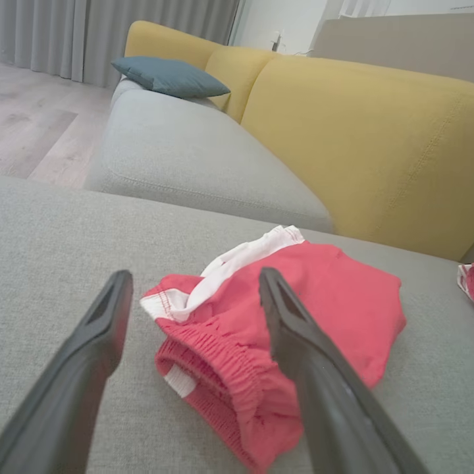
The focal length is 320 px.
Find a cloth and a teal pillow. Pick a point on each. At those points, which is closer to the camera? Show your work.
Cloth: pixel (215, 364), depth: about 16.2 cm
Teal pillow: pixel (165, 76), depth: about 157.4 cm
Compare the depths: 16.2 < 157.4
Answer: cloth
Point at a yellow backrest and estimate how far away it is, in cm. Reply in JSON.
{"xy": [405, 143], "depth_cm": 64.9}
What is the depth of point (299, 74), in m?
1.14
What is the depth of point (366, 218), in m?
0.73
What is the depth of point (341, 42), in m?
1.44
